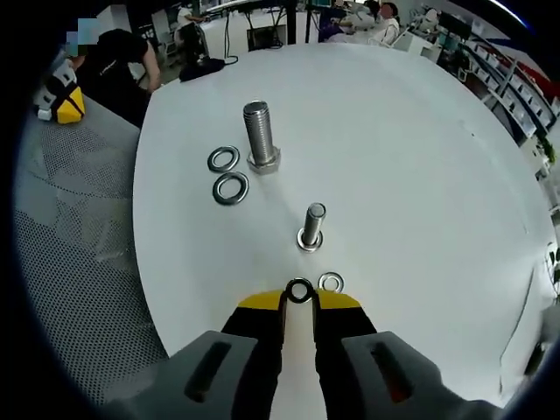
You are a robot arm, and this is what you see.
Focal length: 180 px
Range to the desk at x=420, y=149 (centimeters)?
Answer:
The desk at x=420, y=149 sits about 19.3 centimeters away.
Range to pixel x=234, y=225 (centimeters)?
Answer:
Pixel x=234, y=225 sits about 15.4 centimeters away.
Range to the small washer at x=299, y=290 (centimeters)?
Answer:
The small washer at x=299, y=290 sits about 13.1 centimeters away.
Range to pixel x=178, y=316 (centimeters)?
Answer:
Pixel x=178, y=316 sits about 12.0 centimeters away.
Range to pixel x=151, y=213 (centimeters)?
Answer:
Pixel x=151, y=213 sits about 15.9 centimeters away.
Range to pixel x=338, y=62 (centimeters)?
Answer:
Pixel x=338, y=62 sits about 30.4 centimeters away.
